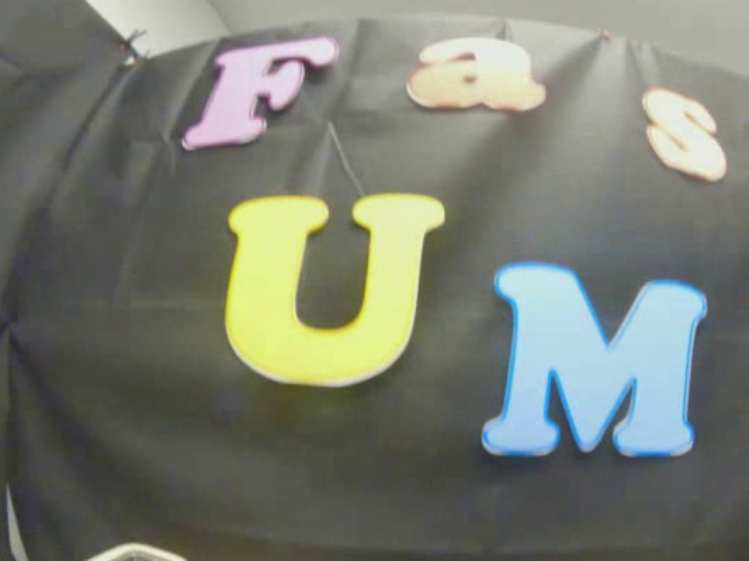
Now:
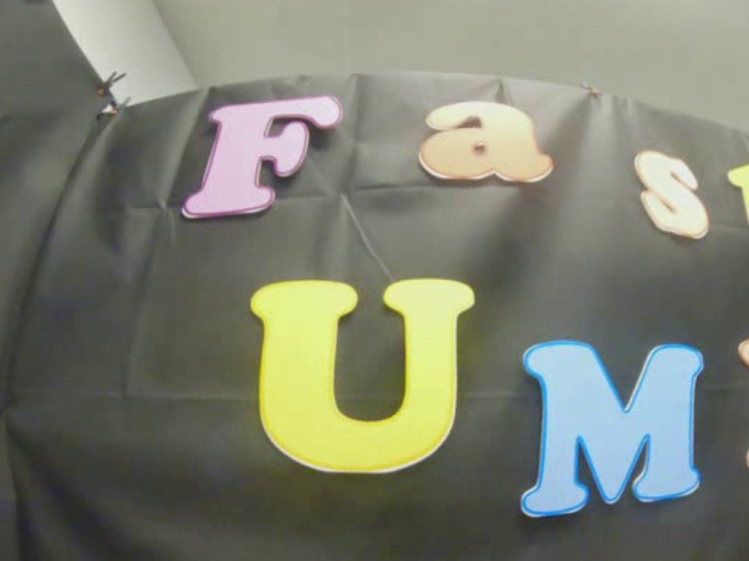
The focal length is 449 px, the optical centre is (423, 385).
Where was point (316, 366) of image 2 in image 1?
[282, 277]
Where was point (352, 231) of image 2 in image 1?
[333, 154]
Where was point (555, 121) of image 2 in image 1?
[558, 58]
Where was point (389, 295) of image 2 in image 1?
[358, 210]
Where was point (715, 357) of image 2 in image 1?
[724, 305]
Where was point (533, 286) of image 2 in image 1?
[516, 211]
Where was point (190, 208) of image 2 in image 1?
[188, 140]
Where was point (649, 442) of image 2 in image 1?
[636, 386]
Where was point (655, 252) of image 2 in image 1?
[661, 189]
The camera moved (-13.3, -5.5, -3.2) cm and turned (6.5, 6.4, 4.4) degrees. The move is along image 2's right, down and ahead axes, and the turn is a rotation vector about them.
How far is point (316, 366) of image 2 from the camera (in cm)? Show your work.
Match in image 1: (282, 277)
Lens distortion: too large to triangulate
Estimated depth ≈ 65.8 cm
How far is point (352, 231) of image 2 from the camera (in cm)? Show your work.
Match in image 1: (333, 154)
Lens distortion: too large to triangulate
Estimated depth ≈ 70.4 cm
